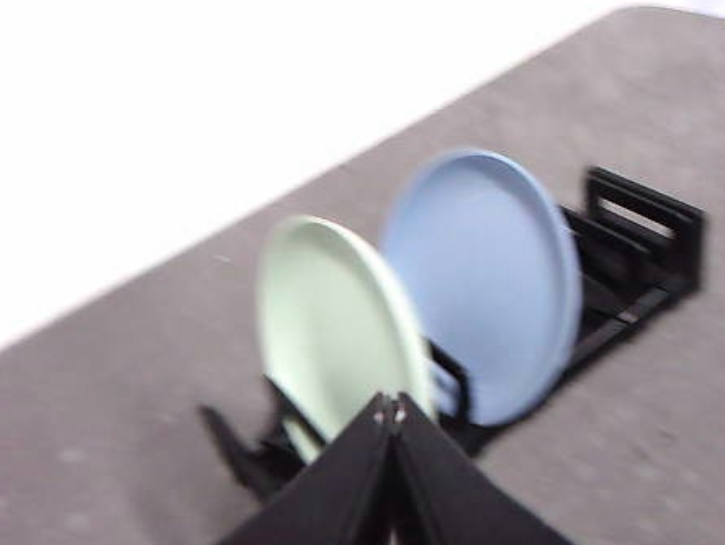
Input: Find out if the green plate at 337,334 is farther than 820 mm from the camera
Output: no
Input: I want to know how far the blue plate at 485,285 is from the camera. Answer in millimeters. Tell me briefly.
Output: The camera is separated from the blue plate at 485,285 by 556 mm.
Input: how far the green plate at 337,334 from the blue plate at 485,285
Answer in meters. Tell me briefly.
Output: Between the green plate at 337,334 and the blue plate at 485,285, the distance is 0.118 m.
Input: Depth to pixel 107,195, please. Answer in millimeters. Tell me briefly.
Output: The estimated depth of pixel 107,195 from the camera is 771 mm.
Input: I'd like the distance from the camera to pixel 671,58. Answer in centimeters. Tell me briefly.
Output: From the lens, pixel 671,58 is about 92.3 cm away.
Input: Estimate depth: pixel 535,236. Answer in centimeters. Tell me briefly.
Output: The distance between the lens and pixel 535,236 is 51.3 cm.
